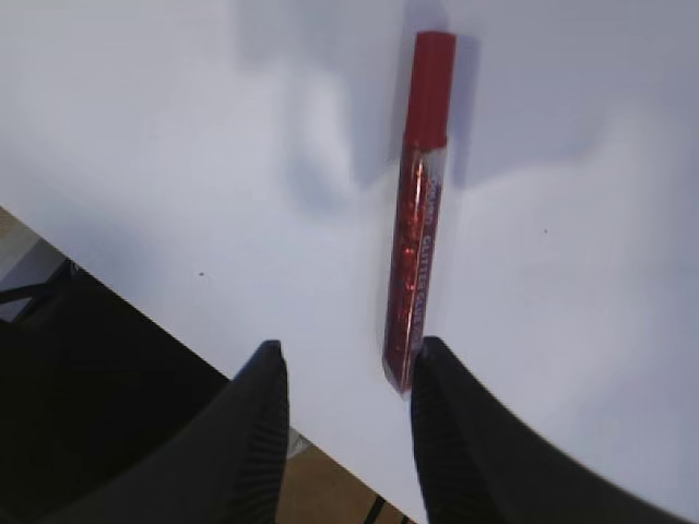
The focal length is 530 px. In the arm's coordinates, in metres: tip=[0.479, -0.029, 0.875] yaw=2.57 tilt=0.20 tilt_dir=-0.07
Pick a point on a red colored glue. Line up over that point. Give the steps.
Red colored glue: pixel (415, 217)
Where the gripper would land: (382, 198)
Error right in the image: about 0.012 m
Error up in the image: about 0.000 m
Image right, in the arm's axes = (cos(yaw), sin(yaw)) = (cos(2.57), sin(2.57)) = (-0.841, 0.541)
Image up, in the arm's axes = (-sin(yaw), cos(yaw)) = (-0.541, -0.841)
Move = error right * image right + error up * image up = 0.012 * (-0.841, 0.541) + 0.000 * (-0.541, -0.841) = (-0.010, 0.006) m
New position = tip + move = (0.479, -0.029) + (-0.010, 0.006) = (0.469, -0.023) m
Distance to move = sqrt((-0.010)^2 + 0.006^2) = 0.012 m
Lined up already (within 0.02 m)? 0.012 < 0.02, so yes
